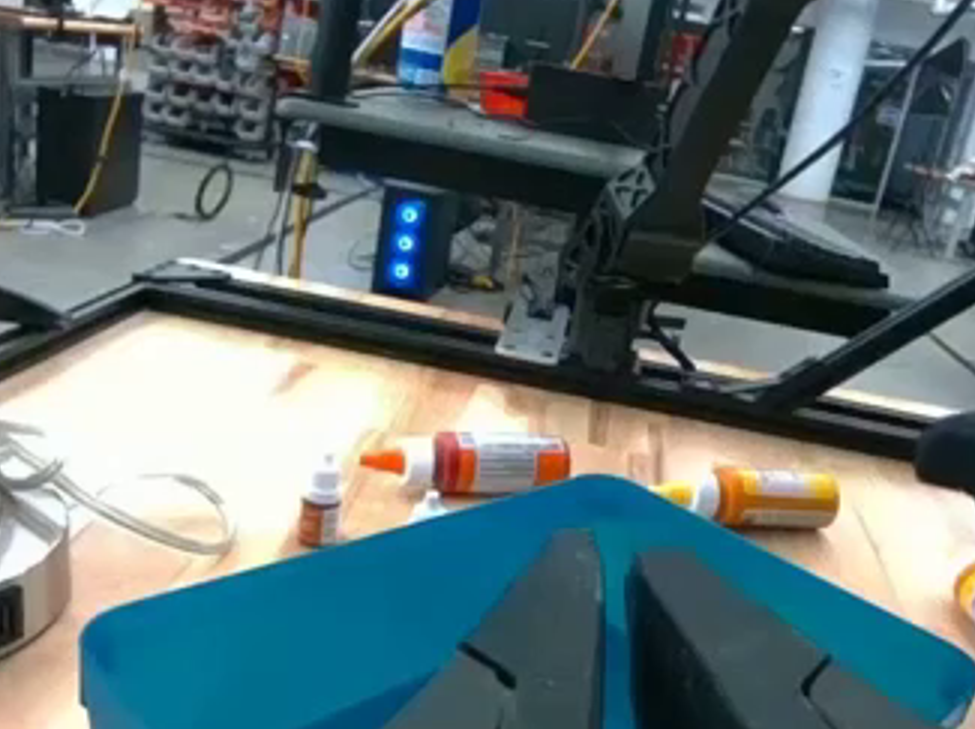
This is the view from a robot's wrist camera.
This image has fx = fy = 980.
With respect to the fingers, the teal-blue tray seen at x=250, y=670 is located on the left.
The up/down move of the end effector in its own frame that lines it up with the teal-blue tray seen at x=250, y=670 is 144 millimetres down.
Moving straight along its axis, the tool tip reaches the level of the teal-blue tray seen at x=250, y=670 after 185 millimetres.
